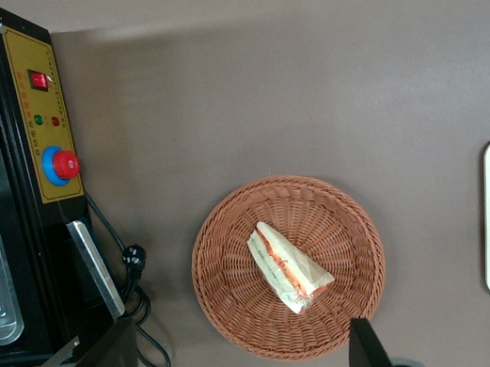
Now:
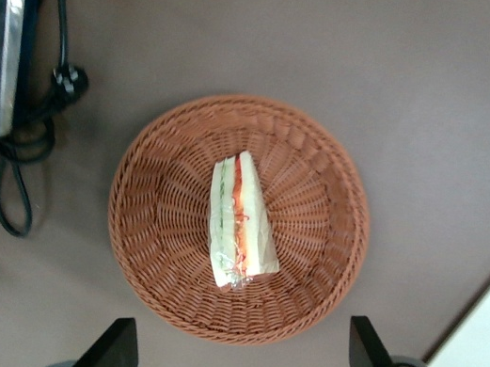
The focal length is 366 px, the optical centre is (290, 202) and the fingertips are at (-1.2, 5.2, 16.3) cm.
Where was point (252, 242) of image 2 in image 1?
[298, 273]
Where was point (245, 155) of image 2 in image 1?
[260, 224]
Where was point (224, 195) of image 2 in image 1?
[264, 257]
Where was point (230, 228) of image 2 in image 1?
[280, 274]
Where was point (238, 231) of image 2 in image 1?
[286, 273]
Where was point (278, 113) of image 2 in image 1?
[260, 187]
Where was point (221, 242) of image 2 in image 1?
[281, 286]
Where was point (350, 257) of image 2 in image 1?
[368, 238]
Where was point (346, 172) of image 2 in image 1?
[325, 190]
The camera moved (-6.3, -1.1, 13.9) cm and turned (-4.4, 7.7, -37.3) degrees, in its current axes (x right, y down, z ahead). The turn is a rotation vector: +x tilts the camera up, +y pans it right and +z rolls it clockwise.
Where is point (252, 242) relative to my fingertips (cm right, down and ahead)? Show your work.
Match in image 1: (298, 273)
Lens distortion: small
Corrected for the turn = (298, 273) rotated by (4.4, -7.7, 37.3) degrees = (216, 222)
Shift in x = 216 - 252 = -36 px
Pixels from centre = 216 - 290 = -74 px
Depth = (focal length × move right - pixels from centre × move ahead) / shift = (366 × (-6.3) - (-74) × 13.9) / (-36) = (-2305.8 - (-1028.6)) / (-36) = -1277.2 / (-36) = 35.5 cm
Right of the camera = (x - centre x) × depth / focal length = (252 - 290) × 35.5 / 366 = -3.7 cm
Down from the camera = (y - centre y) × depth / focal length = (242 - 202) × 35.5 / 366 = 3.9 cm
From the fingertips = (right, down, depth) - fingertips = (-3.7, 3.9, 35.5) - (-1.2, 5.2, 16.3) = (-2.5, -1.3, 19.2) cm
Between the fingers? no
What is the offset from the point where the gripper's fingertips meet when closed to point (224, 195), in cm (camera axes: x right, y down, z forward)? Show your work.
Match in image 1: (264, 257)
Lens distortion: small
Corrected for the turn = (264, 257) rotated by (4.4, -7.7, 37.3) degrees = (198, 188)
Shift in x = 198 - 224 = -26 px
Pixels from centre = 198 - 290 = -92 px
Depth = (focal length × move right - pixels from centre × move ahead) / shift = (366 × (-6.3) - (-92) × 13.9) / (-26) = (-2305.8 - (-1278.8)) / (-26) = -1027 / (-26) = 39.5 cm
Right of the camera = (x - centre x) × depth / focal length = (224 - 290) × 39.5 / 366 = -7.1 cm
Down from the camera = (y - centre y) × depth / focal length = (195 - 202) × 39.5 / 366 = -0.8 cm
From the fingertips = (right, down, depth) - fingertips = (-7.1, -0.8, 39.5) - (-1.2, 5.2, 16.3) = (-5.9, -6.0, 23.2) cm
Between the fingers? no
